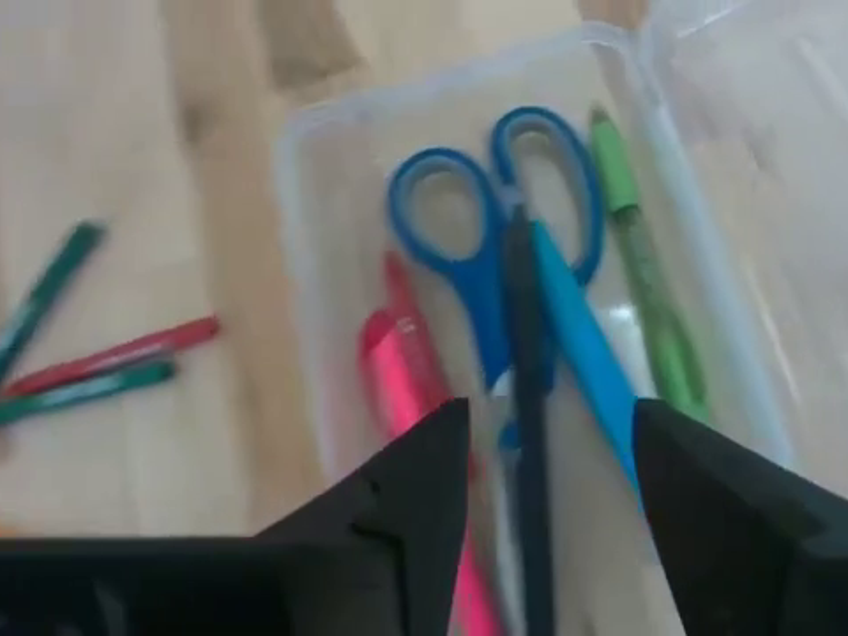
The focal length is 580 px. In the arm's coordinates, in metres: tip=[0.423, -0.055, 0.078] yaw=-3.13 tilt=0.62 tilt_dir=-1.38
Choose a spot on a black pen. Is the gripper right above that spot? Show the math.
Black pen: at (523, 355)
Spot straight below the gripper: (563, 442)
Gap right in the image ≈ -0.012 m
Gap up in the image ≈ 0.027 m
Image right, in the arm's axes = (cos(yaw), sin(yaw)) = (cos(-3.13), sin(-3.13)) = (-1.000, -0.012)
Image up, in the arm's axes = (-sin(yaw), cos(yaw)) = (0.012, -1.000)
Move = gap right × image right + gap up × image up = -0.012 × (-1.000, -0.012) + 0.027 × (0.012, -1.000) = (0.012, -0.027) m
Target = tip + move = (0.423, -0.055) + (0.012, -0.027) = (0.435, -0.082) m
Distance to move = √(0.012² + (-0.027)²) = 0.030 m
Lined up (within 0.02 m)? 0.030 ≥ 0.02, so no
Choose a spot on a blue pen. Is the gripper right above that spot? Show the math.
Blue pen: at (576, 355)
Spot straight below the gripper: (563, 442)
Gap right in the image ≈ 0.006 m
Gap up in the image ≈ 0.026 m
Image right, in the arm's axes = (cos(yaw), sin(yaw)) = (cos(-3.13), sin(-3.13)) = (-1.000, -0.012)
Image up, in the arm's axes = (-sin(yaw), cos(yaw)) = (0.012, -1.000)
Move = gap right × image right + gap up × image up = 0.006 × (-1.000, -0.012) + 0.026 × (0.012, -1.000) = (-0.006, -0.026) m
Target = tip + move = (0.423, -0.055) + (-0.006, -0.026) = (0.417, -0.081) m
Distance to move = √((-0.006)² + (-0.026)²) = 0.027 m
Lined up (within 0.02 m)? 0.027 ≥ 0.02, so no
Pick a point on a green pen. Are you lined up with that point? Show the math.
Green pen: at (647, 265)
Spot straight below the gripper: (563, 442)
Gap right in the image ≈ 0.032 m
Gap up in the image ≈ 0.060 m
Image right, in the arm's axes = (cos(yaw), sin(yaw)) = (cos(-3.13), sin(-3.13)) = (-1.000, -0.012)
Image up, in the arm's axes = (-sin(yaw), cos(yaw)) = (0.012, -1.000)
Move = gap right × image right + gap up × image up = 0.032 × (-1.000, -0.012) + 0.060 × (0.012, -1.000) = (-0.031, -0.060) m
Target = tip + move = (0.423, -0.055) + (-0.031, -0.060) = (0.392, -0.115) m
Distance to move = √((-0.031)² + (-0.060)²) = 0.068 m
Lined up (within 0.02 m)? 0.068 ≥ 0.02, so no
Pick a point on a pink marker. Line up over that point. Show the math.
Pink marker: at (400, 361)
Spot straight below the gripper: (563, 442)
Gap right in the image ≈ -0.054 m
Gap up in the image ≈ 0.027 m
Image right, in the arm's axes = (cos(yaw), sin(yaw)) = (cos(-3.13), sin(-3.13)) = (-1.000, -0.012)
Image up, in the arm's axes = (-sin(yaw), cos(yaw)) = (0.012, -1.000)
Move = gap right × image right + gap up × image up = -0.054 × (-1.000, -0.012) + 0.027 × (0.012, -1.000) = (0.054, -0.026) m
Target = tip + move = (0.423, -0.055) + (0.054, -0.026) = (0.477, -0.081) m
Distance to move = √(0.054² + (-0.026)²) = 0.060 m
Lined up to begin with (within 0.02 m)? 0.060 ≥ 0.02, so no
